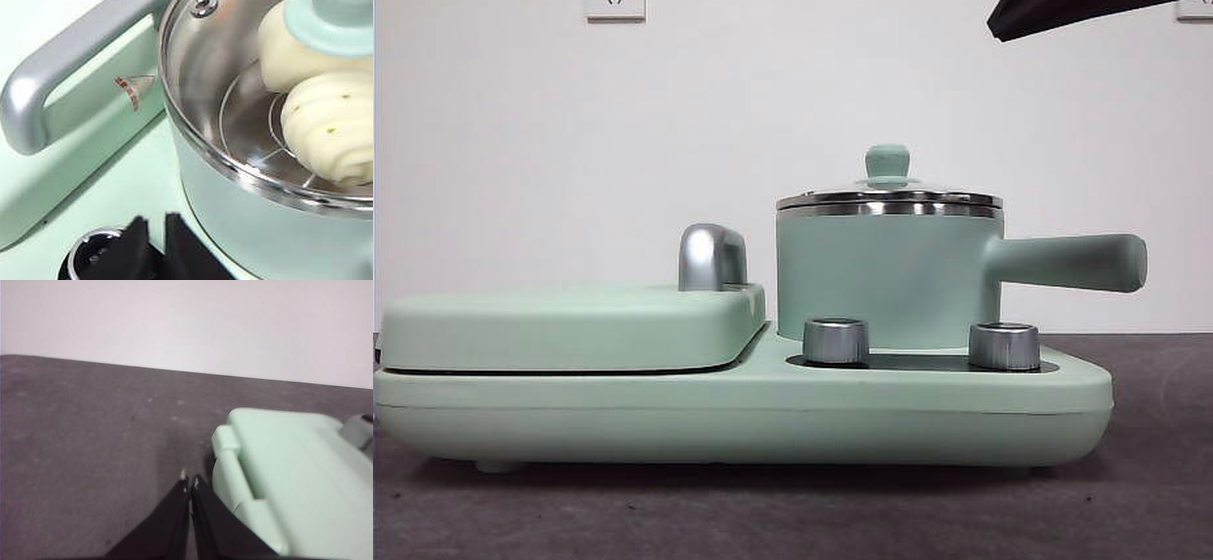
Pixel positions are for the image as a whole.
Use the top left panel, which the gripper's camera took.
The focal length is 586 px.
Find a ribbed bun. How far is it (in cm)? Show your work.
Position in the image: (348, 127)
Endpoints: (336, 72), (363, 182)
Size in pixels = sqrt((363 - 336)**2 + (182 - 72)**2) = 113 px
Actual size ~ 4.9 cm
Depth = focal length * actual size / size in pixels = 586 * 4.9 / 113 = 25.4 cm
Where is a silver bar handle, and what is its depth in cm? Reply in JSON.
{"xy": [72, 52], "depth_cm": 29.0}
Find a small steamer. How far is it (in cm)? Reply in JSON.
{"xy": [341, 232], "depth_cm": 21.6}
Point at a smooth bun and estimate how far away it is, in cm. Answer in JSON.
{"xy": [291, 55], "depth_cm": 28.4}
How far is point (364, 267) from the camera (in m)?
0.233
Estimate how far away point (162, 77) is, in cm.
24.9
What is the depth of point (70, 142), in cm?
30.2
